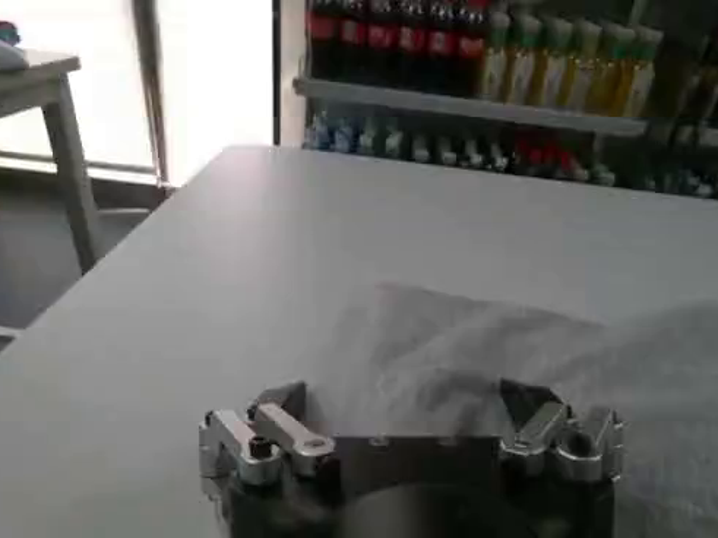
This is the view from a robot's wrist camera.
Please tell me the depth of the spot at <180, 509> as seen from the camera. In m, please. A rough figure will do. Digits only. 0.2
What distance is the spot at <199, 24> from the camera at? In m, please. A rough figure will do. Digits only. 1.7
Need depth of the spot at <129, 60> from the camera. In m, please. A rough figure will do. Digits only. 1.8
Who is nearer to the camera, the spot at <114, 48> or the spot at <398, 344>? spot at <398, 344>
